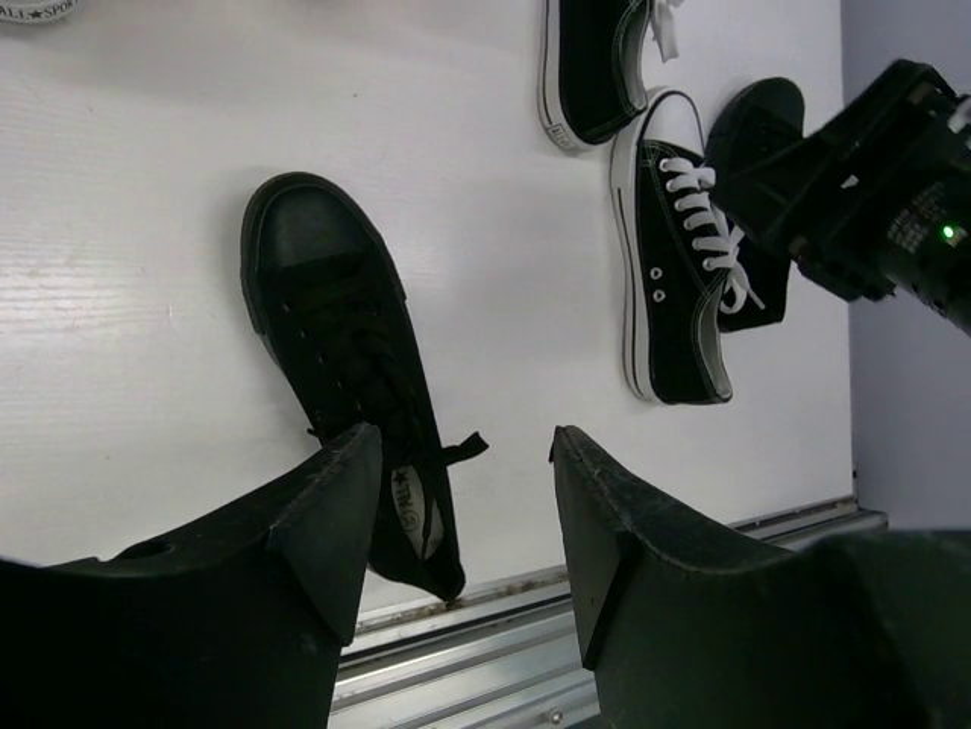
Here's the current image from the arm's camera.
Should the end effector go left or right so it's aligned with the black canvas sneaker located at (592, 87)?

right

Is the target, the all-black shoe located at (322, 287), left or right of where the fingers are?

left

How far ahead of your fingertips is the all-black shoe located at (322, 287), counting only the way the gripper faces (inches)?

6

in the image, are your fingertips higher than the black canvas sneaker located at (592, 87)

no

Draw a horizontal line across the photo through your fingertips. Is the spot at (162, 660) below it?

yes

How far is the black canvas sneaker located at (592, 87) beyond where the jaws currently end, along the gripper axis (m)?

0.33

